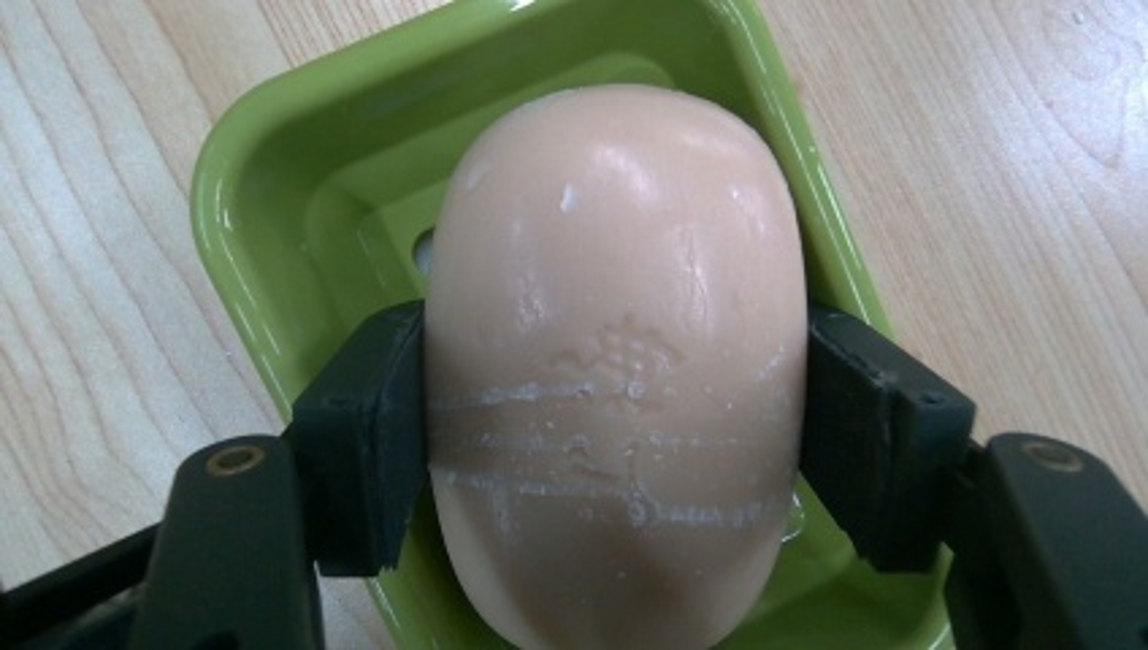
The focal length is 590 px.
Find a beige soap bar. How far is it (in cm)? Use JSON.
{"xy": [615, 291], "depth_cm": 7.5}
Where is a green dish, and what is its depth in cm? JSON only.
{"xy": [331, 150], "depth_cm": 9.7}
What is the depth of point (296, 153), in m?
0.092
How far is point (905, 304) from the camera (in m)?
0.130
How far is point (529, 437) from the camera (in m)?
0.080
